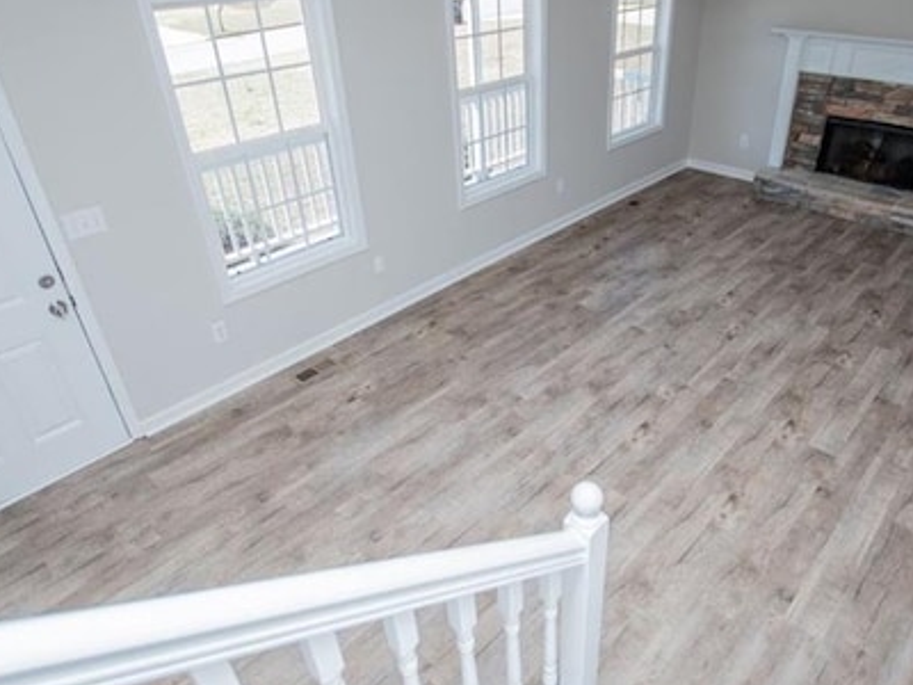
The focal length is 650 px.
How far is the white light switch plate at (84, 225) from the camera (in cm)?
306.6
